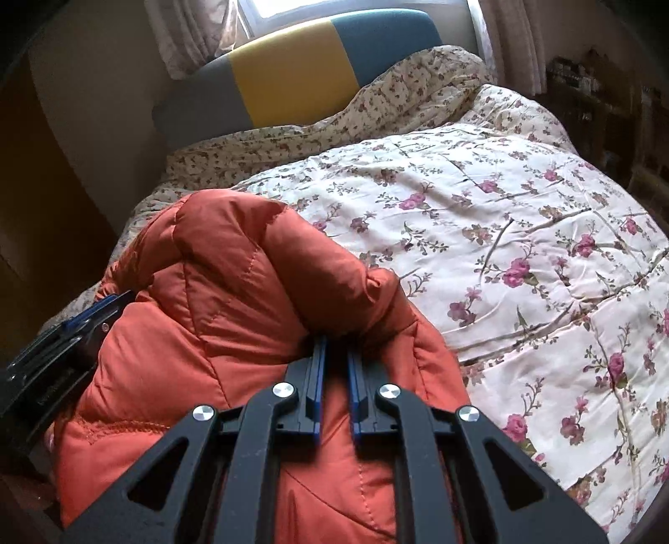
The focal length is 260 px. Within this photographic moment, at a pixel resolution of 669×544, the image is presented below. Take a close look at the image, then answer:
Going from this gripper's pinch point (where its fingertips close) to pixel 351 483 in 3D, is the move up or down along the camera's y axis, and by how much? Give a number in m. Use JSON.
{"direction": "down", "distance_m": 0.027}

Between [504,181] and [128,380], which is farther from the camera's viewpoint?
[504,181]

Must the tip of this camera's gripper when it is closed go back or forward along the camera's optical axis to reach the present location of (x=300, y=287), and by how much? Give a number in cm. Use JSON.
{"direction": "back", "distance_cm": 2.2}

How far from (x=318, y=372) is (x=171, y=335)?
6.0 centimetres

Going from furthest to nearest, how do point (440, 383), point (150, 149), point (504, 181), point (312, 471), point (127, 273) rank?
point (150, 149) → point (504, 181) → point (127, 273) → point (440, 383) → point (312, 471)

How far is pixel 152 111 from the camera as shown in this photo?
2.187ft

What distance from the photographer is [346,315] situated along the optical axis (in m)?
0.10

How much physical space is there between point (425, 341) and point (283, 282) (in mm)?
69

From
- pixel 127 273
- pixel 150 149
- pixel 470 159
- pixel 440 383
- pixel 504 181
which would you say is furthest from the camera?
pixel 150 149

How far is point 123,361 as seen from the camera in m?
0.07

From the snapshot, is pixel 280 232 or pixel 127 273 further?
pixel 127 273

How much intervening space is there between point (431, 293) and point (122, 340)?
0.583ft

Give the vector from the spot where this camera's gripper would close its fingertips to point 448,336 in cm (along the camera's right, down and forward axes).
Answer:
(6.8, -0.3, 1.2)

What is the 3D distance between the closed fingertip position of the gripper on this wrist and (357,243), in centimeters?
11.2

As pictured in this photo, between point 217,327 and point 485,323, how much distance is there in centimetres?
14.8

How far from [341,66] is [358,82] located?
8.3 cm

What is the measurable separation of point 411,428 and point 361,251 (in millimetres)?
165

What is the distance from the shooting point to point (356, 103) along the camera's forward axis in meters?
0.65

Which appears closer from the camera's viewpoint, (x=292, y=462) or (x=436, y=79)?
(x=292, y=462)

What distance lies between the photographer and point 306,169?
0.47 m

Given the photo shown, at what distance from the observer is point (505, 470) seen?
0.138 ft

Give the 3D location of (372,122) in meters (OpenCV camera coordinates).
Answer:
(0.123, -0.507, 0.708)

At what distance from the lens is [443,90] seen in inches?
24.38

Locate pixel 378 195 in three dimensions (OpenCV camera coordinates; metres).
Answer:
(0.046, -0.087, 0.252)

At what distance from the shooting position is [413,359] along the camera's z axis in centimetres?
10.4

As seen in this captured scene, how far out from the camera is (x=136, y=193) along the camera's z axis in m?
1.16

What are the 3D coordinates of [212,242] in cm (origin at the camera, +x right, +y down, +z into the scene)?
(-5.4, -1.7, 10.4)
